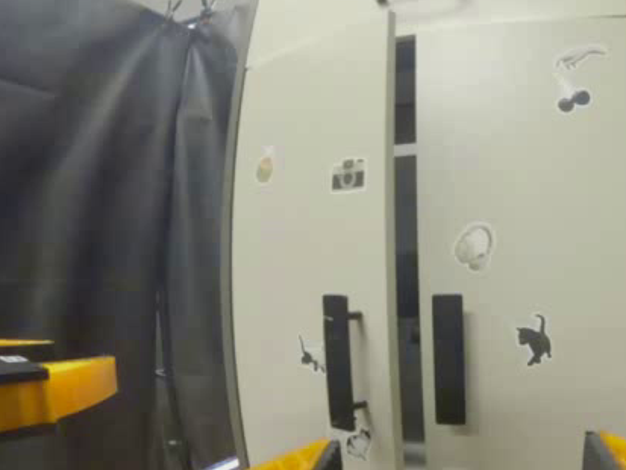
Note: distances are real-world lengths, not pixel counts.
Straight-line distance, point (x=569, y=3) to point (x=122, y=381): 42.2 inches.
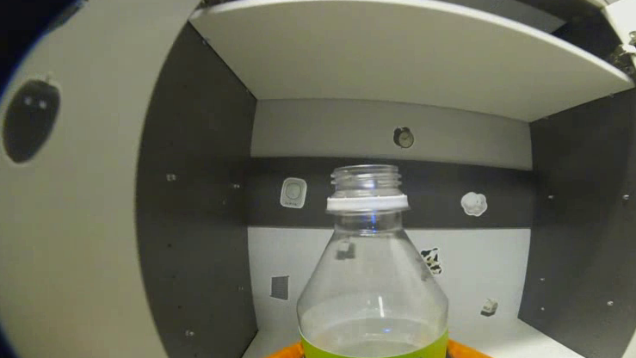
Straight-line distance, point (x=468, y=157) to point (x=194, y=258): 16.3 inches.
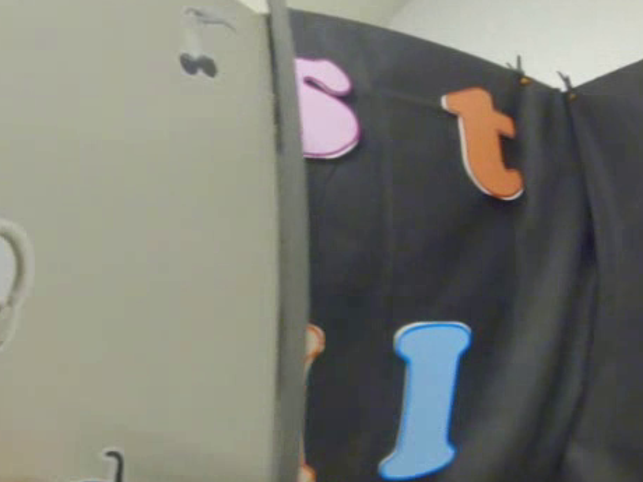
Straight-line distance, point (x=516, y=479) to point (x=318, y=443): 19.2 inches.
